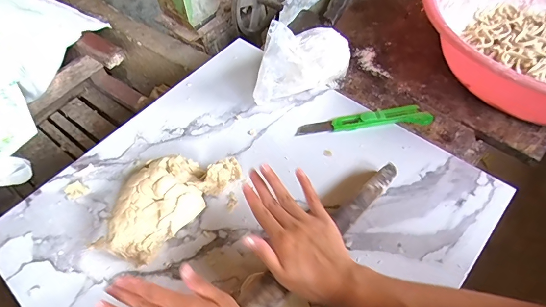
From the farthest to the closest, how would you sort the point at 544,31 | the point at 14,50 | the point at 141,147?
the point at 14,50
the point at 544,31
the point at 141,147

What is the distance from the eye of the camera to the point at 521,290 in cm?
147.1

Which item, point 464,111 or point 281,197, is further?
point 464,111

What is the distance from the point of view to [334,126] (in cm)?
51.2

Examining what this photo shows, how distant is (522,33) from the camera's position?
0.579 meters

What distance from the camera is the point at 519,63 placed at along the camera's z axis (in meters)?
0.546

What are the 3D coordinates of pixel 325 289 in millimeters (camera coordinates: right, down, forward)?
(51, 132, 342)

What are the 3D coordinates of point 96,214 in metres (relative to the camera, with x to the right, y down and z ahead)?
(-0.234, 0.080, 0.466)

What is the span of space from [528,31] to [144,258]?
0.684 meters

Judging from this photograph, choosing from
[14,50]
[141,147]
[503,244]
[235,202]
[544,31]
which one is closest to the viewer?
[235,202]

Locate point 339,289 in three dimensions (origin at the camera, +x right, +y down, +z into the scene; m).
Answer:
(0.064, 0.132, 0.340)

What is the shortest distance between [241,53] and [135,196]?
32.0 centimetres

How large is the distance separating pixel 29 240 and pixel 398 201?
0.475 m

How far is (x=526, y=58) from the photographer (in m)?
0.545

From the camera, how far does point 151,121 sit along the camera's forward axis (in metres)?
0.543

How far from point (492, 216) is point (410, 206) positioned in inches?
3.71

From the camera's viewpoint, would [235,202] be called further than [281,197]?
Yes

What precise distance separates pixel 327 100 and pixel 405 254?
0.841 ft

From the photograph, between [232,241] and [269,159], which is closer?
[232,241]

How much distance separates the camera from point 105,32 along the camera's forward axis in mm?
1049

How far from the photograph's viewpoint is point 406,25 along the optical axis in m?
0.651

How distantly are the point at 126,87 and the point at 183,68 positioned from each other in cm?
22.2

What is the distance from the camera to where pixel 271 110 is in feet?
1.786
